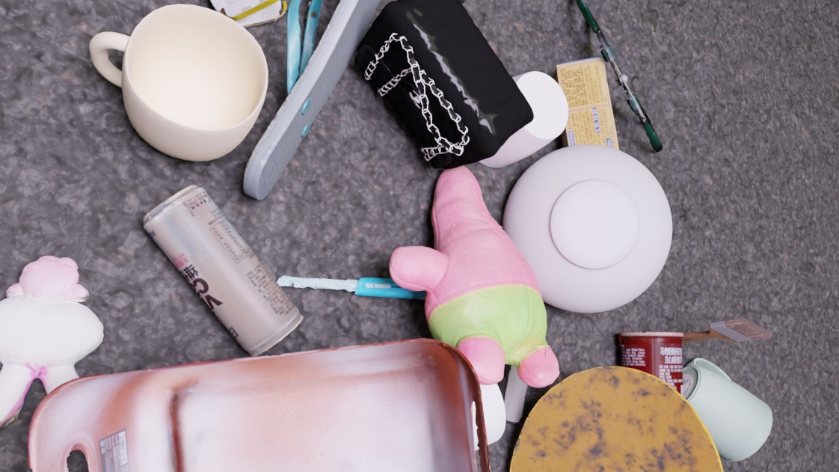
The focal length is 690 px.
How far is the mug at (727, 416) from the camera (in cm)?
82.4
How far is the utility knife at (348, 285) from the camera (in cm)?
63.0
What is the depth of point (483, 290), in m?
0.59
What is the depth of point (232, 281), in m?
0.52
